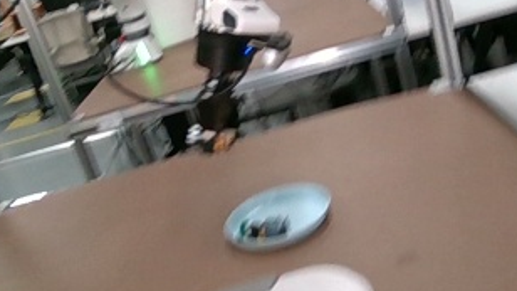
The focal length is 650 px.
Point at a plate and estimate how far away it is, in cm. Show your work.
Position in the image: (299, 206)
Endpoints: (225, 235), (330, 200)
Size in the image = sqrt((330 - 225)^2 + (235 - 200)^2) = 111 px
Actual size: about 18.9 cm
Depth = focal length * actual size / size in the image = 650 * 18.9 / 111 = 110.7 cm
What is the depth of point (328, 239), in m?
1.029
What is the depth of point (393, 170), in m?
1.193
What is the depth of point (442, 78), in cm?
154.3
